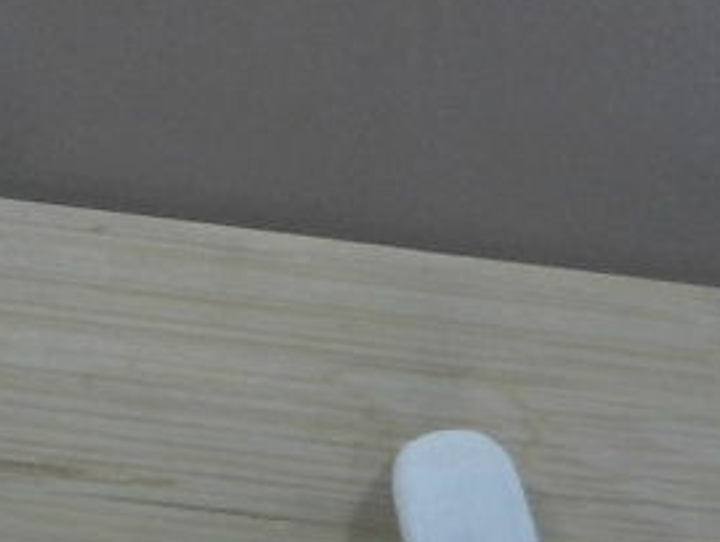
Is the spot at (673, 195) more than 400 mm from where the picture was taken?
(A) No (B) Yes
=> (A) No
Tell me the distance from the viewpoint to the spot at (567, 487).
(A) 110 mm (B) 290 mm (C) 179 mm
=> (C) 179 mm
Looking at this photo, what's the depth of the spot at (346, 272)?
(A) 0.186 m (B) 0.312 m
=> (A) 0.186 m
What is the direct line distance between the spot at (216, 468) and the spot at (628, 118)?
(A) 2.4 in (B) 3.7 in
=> (B) 3.7 in
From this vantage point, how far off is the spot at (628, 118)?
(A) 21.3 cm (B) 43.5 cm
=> (A) 21.3 cm
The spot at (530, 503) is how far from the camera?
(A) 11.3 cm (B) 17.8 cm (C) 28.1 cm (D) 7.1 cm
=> (B) 17.8 cm
